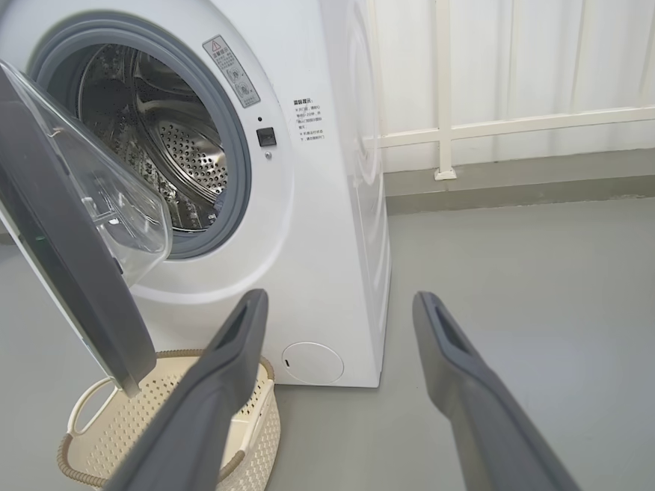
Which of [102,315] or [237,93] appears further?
[237,93]

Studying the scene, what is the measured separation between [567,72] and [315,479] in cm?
120.3

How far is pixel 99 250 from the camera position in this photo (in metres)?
0.254

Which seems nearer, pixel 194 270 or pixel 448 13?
pixel 194 270

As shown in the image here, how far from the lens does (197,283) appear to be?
596mm

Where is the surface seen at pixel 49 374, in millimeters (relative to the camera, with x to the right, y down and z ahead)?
(-639, 296, 841)

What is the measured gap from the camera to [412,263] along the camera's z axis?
38.05 inches

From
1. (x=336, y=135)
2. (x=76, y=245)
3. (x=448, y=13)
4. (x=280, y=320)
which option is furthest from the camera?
(x=448, y=13)

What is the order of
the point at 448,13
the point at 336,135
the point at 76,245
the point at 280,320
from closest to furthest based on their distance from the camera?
the point at 76,245 → the point at 336,135 → the point at 280,320 → the point at 448,13

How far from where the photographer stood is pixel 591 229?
3.133 ft

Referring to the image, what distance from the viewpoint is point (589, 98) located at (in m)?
1.060

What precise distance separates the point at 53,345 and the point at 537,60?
4.996ft

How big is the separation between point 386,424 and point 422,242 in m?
0.579

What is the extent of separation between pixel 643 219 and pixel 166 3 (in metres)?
1.167

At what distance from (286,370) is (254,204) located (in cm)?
30.1

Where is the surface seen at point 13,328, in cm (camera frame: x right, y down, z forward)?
(-90.1, 23.9, 104.3)

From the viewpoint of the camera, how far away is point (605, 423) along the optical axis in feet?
1.671

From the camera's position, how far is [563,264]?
33.26 inches

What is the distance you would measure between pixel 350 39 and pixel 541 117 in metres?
0.881

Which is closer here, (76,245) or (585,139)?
(76,245)

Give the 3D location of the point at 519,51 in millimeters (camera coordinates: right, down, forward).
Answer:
(546, -554, 1031)

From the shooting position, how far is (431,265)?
0.944 meters

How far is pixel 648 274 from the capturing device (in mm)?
757
